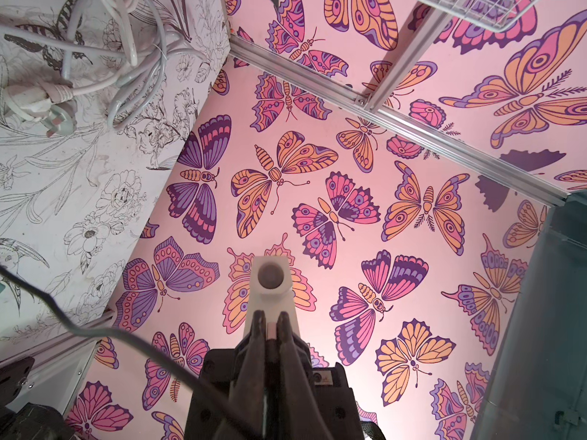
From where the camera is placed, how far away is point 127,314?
60.1 cm

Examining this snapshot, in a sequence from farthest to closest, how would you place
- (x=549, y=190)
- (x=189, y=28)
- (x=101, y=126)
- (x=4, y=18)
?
1. (x=549, y=190)
2. (x=189, y=28)
3. (x=101, y=126)
4. (x=4, y=18)

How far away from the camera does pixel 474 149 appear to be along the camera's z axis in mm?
669

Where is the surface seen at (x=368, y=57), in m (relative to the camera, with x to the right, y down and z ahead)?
(0.162, -0.332, 0.548)

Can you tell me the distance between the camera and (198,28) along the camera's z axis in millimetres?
468

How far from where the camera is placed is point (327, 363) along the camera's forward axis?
63.0 cm

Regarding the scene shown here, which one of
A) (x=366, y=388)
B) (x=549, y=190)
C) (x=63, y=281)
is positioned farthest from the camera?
(x=549, y=190)

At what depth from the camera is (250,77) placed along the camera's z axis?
26.35 inches

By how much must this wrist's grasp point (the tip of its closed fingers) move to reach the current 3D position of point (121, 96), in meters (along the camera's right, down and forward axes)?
(-0.220, -0.202, 0.211)

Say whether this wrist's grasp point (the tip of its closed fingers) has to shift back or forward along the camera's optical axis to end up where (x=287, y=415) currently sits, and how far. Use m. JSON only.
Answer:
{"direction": "back", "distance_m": 0.036}

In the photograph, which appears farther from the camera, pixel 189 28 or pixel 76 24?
pixel 189 28

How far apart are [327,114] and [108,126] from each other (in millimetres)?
517

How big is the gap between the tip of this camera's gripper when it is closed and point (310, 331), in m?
0.580

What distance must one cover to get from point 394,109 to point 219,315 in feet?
2.188

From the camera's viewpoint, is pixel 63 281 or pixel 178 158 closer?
pixel 63 281

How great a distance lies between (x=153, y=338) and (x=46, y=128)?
1.675 feet

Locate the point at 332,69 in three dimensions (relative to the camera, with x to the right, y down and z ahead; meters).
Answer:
(0.096, -0.351, 0.620)

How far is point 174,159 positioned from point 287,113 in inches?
12.50

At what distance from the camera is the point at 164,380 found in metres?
0.596

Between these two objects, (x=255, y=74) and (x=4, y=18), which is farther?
(x=255, y=74)

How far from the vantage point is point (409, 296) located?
2.162 ft

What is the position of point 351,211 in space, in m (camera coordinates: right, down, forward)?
(0.149, -0.022, 0.663)

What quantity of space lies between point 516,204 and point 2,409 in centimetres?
108.4

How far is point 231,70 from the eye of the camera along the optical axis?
0.667 metres

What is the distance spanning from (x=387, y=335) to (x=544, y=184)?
1.757 feet

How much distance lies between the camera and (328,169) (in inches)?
26.24

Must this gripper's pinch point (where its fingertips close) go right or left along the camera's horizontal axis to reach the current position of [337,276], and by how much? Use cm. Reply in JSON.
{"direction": "right", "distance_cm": 11.8}
